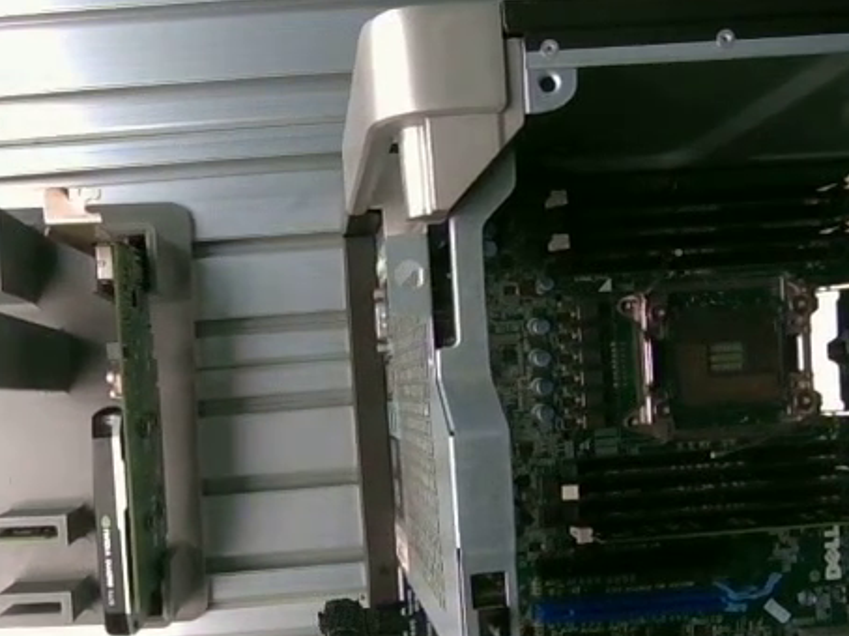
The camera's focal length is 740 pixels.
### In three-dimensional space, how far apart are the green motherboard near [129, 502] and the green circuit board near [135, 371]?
My estimate is 5.4 cm.

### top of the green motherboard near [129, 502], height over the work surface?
Its top is 8.5 cm up.

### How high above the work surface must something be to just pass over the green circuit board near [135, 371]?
It reaches 8.5 cm.

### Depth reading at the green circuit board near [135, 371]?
Around 30.2 cm.

